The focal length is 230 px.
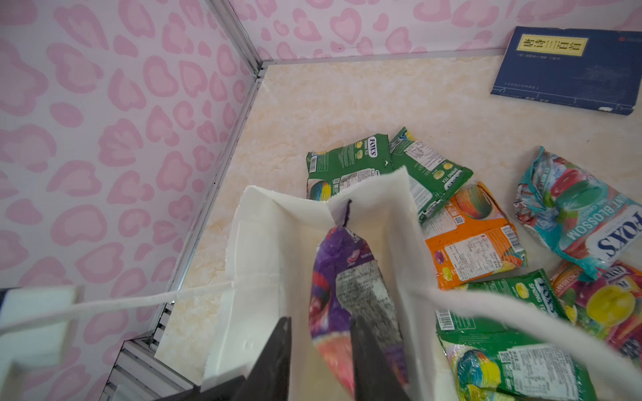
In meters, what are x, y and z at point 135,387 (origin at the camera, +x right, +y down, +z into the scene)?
(-0.362, 0.343, 0.441)

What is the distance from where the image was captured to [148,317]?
51.7 cm

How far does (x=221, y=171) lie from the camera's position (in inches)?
22.83

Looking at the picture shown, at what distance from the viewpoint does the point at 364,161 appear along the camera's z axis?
1.335ft

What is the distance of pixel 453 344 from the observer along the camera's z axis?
0.30 metres

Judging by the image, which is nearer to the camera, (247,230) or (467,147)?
(247,230)

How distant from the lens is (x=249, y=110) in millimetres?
614

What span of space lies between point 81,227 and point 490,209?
2.215ft

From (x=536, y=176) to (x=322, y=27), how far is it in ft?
1.68

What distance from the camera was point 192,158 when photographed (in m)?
0.56

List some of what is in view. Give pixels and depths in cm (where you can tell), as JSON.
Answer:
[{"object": "red-yellow fruit pouch", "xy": [604, 301]}, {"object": "purple pouch", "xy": [333, 263]}, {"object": "teal Mint Blossom pouch", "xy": [573, 208], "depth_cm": 29.8}, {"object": "orange pouch", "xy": [468, 239], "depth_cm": 32.8}]

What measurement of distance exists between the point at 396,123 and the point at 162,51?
496 millimetres

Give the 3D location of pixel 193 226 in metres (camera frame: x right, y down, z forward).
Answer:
(-0.317, 0.059, 0.569)

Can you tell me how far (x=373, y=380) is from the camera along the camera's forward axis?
0.202ft

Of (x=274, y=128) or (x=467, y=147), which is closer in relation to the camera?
(x=467, y=147)

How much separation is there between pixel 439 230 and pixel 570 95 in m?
0.31

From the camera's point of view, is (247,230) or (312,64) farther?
(312,64)

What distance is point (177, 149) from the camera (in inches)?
20.55
